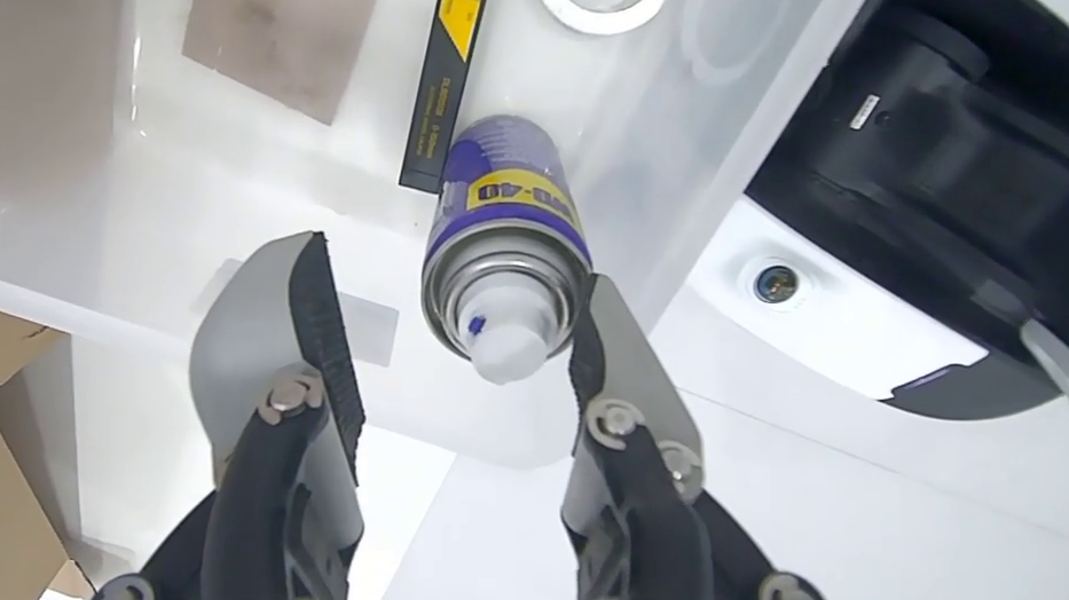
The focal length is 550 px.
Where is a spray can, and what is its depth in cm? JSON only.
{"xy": [507, 261], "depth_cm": 12.6}
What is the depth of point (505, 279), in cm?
12.5
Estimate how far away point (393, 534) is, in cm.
33.5
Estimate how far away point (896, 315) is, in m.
0.64
